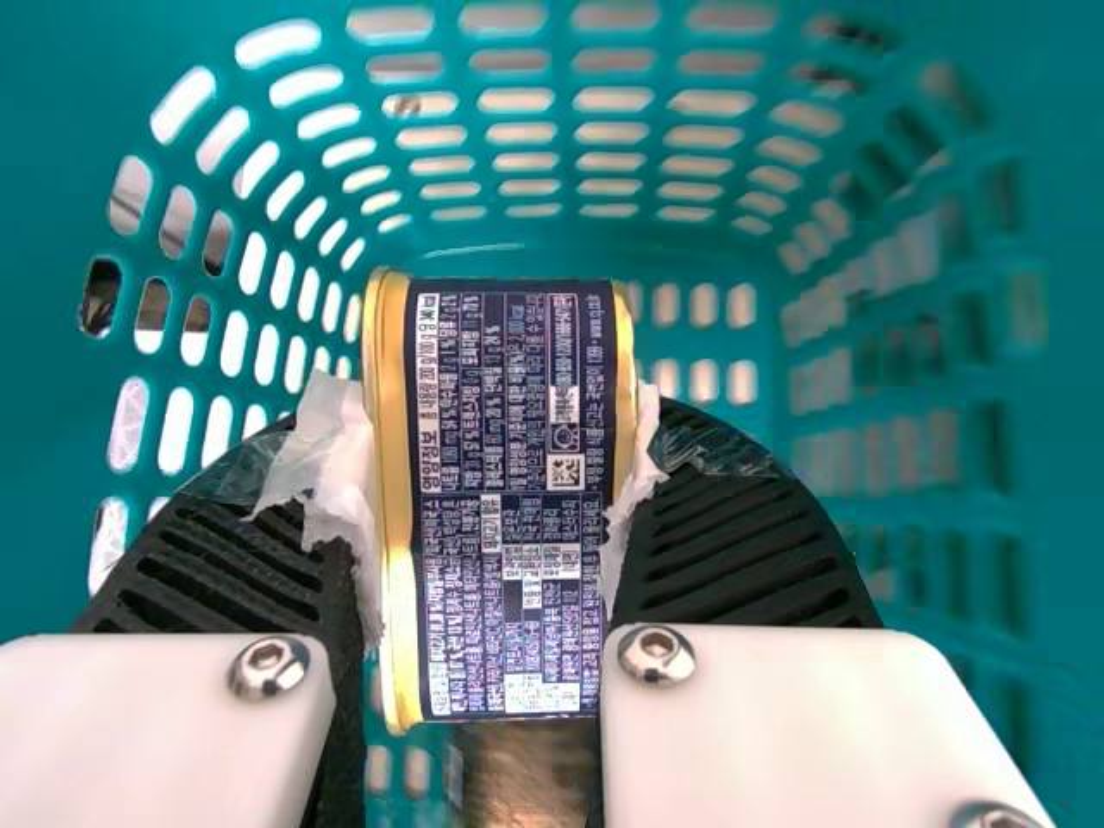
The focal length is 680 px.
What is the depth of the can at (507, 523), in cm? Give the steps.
True span ≈ 7.9 cm
Opposite edges: (494, 282), (518, 716)
Span in the image = √((518 − 494)² + (716 − 282)²) = 435 px
Distance from the camera = focal length × true span / span in the image = 680 × 7.9 / 435 = 12.3 cm
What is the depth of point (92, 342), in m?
0.171
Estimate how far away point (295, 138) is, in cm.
23.5
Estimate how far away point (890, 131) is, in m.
0.211
